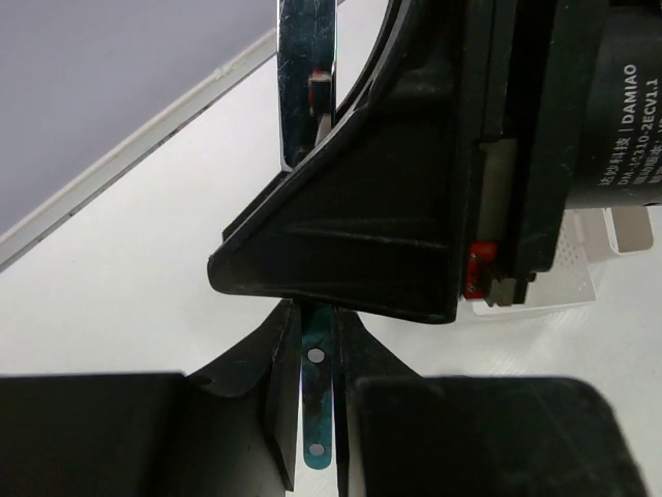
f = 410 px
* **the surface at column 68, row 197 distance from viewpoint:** 0.51 m
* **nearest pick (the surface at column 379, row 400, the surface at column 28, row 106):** The surface at column 379, row 400
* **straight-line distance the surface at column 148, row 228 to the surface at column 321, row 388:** 0.43 m
